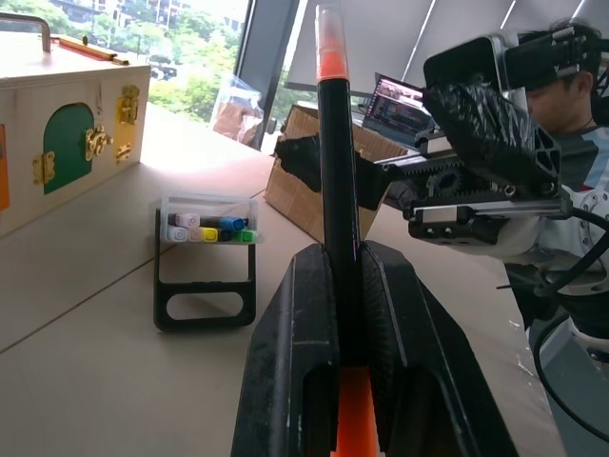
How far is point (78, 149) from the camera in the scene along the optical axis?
37.3cm

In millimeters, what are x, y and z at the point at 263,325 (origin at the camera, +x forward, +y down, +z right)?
(68, 17, -7)

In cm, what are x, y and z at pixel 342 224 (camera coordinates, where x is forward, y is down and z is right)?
(9.3, -0.2, 0.9)

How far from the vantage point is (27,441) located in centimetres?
19.1

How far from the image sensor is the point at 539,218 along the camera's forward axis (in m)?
0.22

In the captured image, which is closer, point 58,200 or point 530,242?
point 530,242

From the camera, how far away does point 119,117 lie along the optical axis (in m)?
0.43

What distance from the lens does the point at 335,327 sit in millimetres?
63

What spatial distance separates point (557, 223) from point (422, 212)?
114 millimetres

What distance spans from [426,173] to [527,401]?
27.5cm

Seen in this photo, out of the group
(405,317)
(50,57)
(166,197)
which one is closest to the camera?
(405,317)

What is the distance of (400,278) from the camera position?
0.07 m

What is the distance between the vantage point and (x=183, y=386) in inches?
9.66

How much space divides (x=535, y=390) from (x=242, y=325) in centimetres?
28.9

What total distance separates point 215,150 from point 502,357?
50.6cm

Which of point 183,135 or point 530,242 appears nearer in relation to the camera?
point 530,242

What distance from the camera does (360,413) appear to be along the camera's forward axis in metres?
0.08

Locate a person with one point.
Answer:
(570,86)
